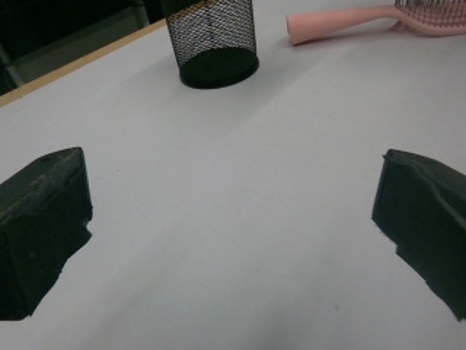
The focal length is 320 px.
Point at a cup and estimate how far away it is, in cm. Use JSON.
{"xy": [210, 24], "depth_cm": 27.8}
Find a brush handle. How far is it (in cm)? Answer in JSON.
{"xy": [312, 25], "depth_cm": 32.1}
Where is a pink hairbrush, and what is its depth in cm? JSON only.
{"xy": [434, 18], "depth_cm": 30.3}
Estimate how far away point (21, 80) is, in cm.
145.4
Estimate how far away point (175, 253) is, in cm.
17.1
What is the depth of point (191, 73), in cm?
31.2
